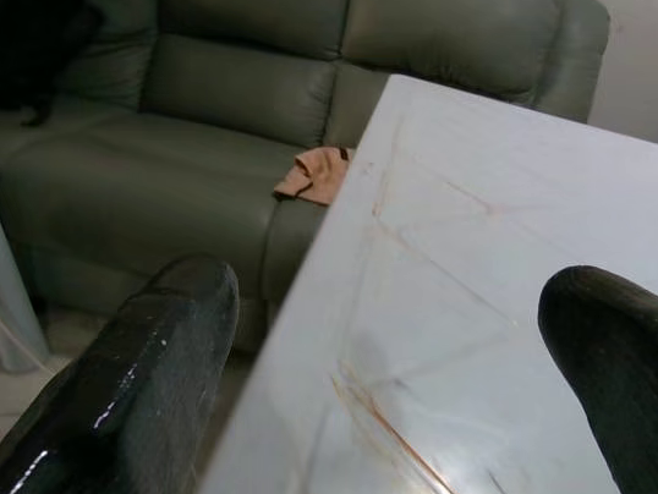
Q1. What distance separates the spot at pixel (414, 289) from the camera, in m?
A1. 0.29

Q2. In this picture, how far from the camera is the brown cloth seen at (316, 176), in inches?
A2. 36

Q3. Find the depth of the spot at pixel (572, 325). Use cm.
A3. 9

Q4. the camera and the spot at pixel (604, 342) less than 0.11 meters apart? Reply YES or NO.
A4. YES

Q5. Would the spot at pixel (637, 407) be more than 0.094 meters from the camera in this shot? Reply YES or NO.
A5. NO

